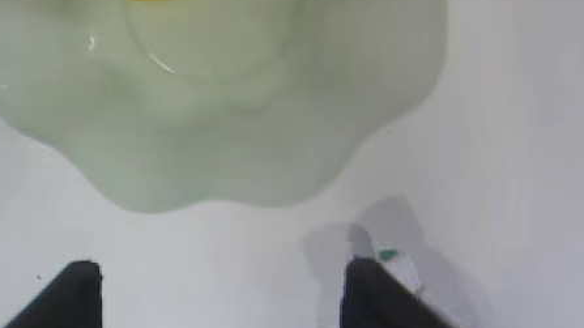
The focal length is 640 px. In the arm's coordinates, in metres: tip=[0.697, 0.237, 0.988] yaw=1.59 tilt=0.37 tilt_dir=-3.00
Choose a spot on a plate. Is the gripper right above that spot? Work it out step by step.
Plate: pixel (222, 106)
Spot straight below the gripper: (234, 197)
Error right in the picture ~ -0.007 m
Error up in the picture ~ 0.047 m
Picture right, in the arm's axes = (cos(yaw), sin(yaw)) = (cos(1.59), sin(1.59)) = (-0.019, 1.000)
Picture up, in the arm's axes = (-sin(yaw), cos(yaw)) = (-1.000, -0.019)
Move = error right * picture right + error up * picture up = -0.007 * (-0.019, 1.000) + 0.047 * (-1.000, -0.019) = (-0.047, -0.008) m
Goal = tip + move = (0.697, 0.237) + (-0.047, -0.008) = (0.650, 0.229) m
Distance to move = sqrt((-0.047)**2 + (-0.008)**2) = 0.048 m
Lined up (within 0.02 m)? 0.048 >= 0.02, so no
